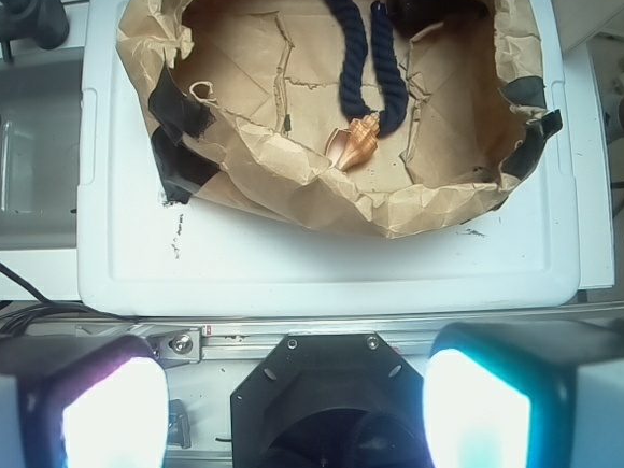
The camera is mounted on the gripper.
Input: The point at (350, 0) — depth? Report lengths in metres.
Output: 0.287m.
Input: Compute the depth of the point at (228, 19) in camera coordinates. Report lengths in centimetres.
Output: 28.3cm.
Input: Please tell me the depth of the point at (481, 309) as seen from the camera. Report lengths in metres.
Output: 0.289m.
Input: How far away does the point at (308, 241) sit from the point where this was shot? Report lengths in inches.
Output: 11.0in.
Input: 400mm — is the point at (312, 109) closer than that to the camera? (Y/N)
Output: Y.
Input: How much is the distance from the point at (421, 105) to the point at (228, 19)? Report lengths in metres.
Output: 0.175m.
